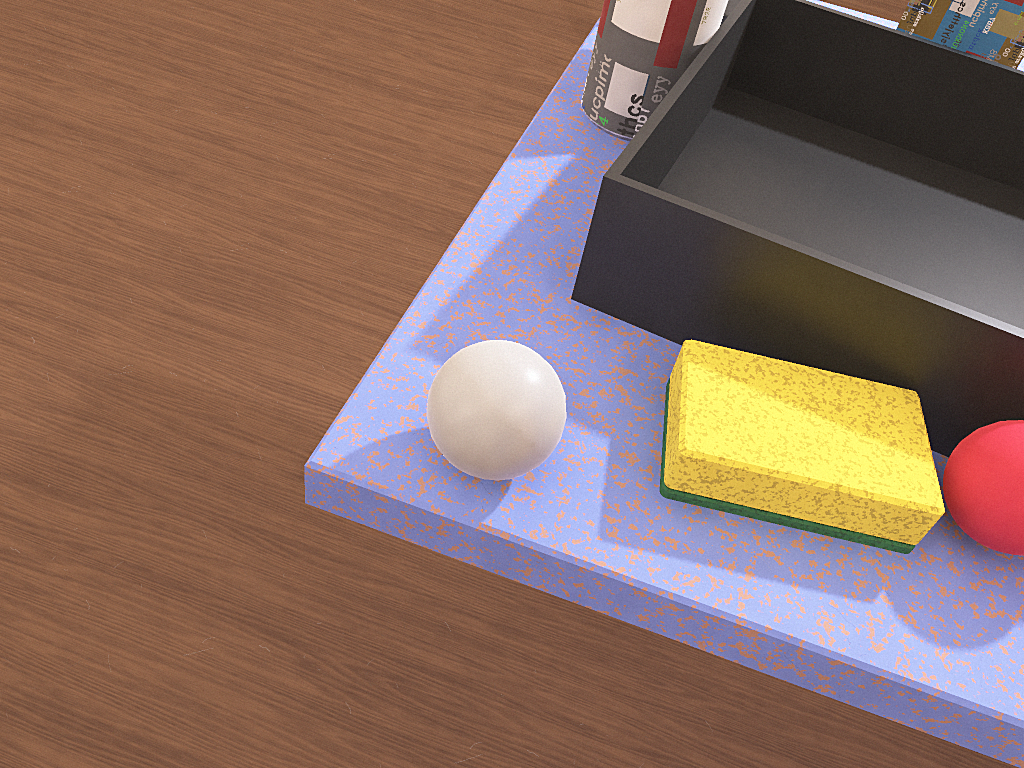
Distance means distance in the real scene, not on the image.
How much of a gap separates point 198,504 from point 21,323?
48.6cm

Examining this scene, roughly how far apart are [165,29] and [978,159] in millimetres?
2105

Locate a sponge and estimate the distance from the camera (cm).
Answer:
[798,448], 36.3 cm

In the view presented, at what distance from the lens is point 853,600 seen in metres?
0.353

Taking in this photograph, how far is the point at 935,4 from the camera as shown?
615mm

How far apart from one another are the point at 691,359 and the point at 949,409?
123 millimetres

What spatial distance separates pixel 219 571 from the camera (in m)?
1.185

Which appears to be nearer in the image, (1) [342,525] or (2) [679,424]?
(2) [679,424]

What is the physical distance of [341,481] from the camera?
0.359 metres

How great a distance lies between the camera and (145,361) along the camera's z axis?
142.4cm

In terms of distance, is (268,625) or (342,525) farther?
(342,525)

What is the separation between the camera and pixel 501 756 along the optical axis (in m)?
1.071

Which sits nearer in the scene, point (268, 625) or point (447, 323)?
point (447, 323)

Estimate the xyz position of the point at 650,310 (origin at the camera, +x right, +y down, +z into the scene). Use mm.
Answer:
(70, -37, 440)

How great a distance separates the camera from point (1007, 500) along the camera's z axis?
1.145 ft

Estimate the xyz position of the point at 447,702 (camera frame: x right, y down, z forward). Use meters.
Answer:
(-0.081, 0.402, 1.108)

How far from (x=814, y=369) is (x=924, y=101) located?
31.2 centimetres

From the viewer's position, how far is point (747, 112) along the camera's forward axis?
24.76 inches
